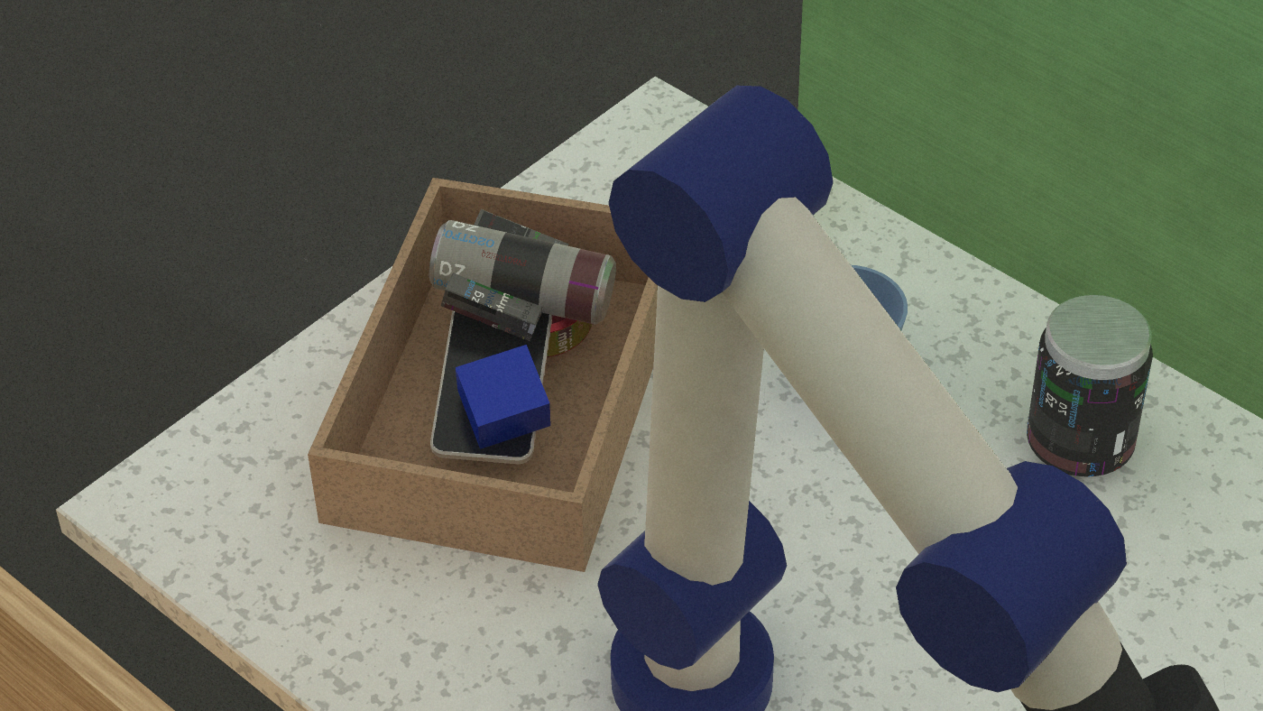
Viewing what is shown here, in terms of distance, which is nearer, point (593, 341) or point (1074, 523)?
point (1074, 523)

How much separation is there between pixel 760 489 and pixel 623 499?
10.1cm

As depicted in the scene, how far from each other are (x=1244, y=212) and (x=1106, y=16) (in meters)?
0.200

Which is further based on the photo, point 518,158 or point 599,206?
point 518,158

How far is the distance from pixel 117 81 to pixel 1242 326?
6.484ft

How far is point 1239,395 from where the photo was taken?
86.96 inches

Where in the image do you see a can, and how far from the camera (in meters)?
[526, 270], 1.861 meters

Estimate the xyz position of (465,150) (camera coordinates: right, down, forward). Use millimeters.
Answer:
(-233, -288, 3508)

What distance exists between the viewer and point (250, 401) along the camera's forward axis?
6.249 ft

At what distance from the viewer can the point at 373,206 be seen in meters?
3.430

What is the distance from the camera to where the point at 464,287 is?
6.121 ft

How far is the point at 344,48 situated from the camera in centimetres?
367.0

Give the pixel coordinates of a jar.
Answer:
(1090,385)

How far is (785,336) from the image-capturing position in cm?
133.3

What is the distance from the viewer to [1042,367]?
1792 millimetres

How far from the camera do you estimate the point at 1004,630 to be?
127.8 cm

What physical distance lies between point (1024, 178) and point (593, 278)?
1.818 ft

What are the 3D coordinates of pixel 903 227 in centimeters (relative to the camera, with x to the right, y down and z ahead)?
(22.1, -10.4, 202.9)

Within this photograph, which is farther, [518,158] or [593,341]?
[518,158]
